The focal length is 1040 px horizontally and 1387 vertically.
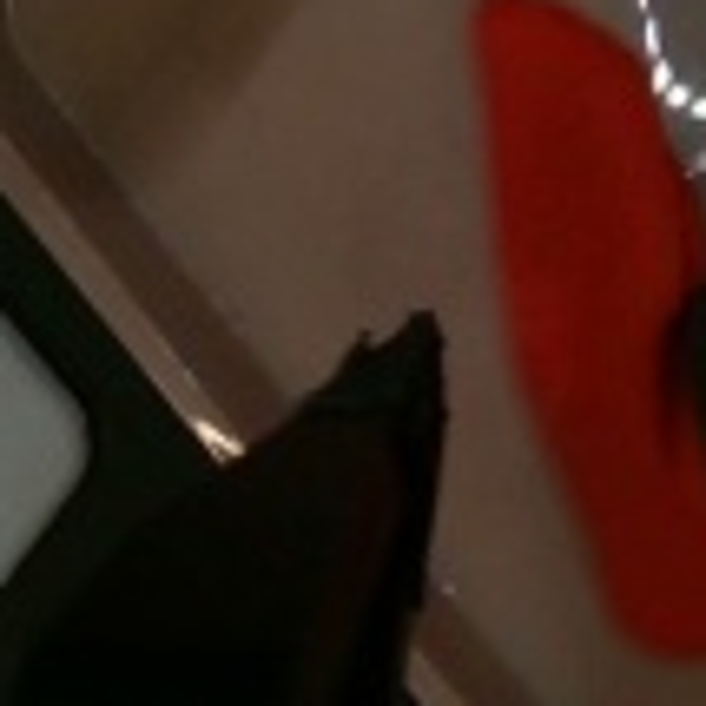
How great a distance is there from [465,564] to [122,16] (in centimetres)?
10.0

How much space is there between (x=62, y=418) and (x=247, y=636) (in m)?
0.138

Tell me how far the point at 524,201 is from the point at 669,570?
0.059 metres

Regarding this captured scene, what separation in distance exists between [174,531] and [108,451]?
0.399ft

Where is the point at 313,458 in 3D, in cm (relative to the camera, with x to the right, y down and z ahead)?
(-0.4, 0.8, 10.5)

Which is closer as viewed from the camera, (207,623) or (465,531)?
(207,623)

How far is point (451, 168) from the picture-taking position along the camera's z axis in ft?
0.617

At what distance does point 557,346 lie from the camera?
0.609 ft

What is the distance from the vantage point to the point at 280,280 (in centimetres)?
19.8

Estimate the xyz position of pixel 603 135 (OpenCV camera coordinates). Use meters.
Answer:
(0.044, -0.028, 0.176)

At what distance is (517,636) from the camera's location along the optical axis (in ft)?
0.675

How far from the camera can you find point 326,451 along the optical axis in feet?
0.349

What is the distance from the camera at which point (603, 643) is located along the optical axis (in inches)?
7.99

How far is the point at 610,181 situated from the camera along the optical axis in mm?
177

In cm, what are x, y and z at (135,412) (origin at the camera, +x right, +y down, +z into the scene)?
(-4.1, 0.8, 21.0)

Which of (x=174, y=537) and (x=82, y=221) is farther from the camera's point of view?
(x=82, y=221)

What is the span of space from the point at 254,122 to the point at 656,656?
0.354ft

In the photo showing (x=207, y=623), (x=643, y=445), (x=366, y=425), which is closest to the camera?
(x=207, y=623)

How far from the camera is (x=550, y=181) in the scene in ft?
0.590

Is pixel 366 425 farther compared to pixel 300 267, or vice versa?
pixel 300 267

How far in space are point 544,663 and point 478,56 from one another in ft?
0.296

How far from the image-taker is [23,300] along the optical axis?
20.8cm

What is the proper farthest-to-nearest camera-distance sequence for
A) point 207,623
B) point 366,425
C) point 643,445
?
point 643,445, point 366,425, point 207,623
